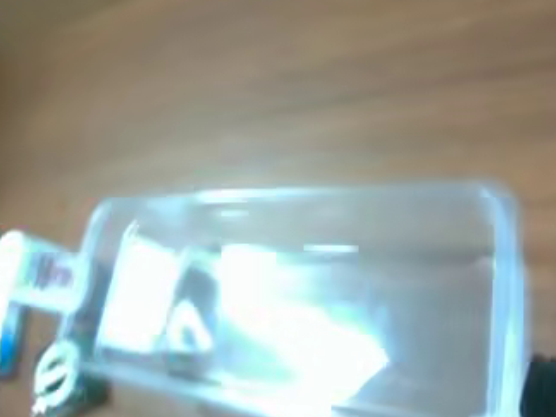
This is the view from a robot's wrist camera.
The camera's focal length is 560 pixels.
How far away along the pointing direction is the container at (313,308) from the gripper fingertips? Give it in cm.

26.7 cm

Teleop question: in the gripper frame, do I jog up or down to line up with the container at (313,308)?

down

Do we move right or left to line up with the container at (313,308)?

right

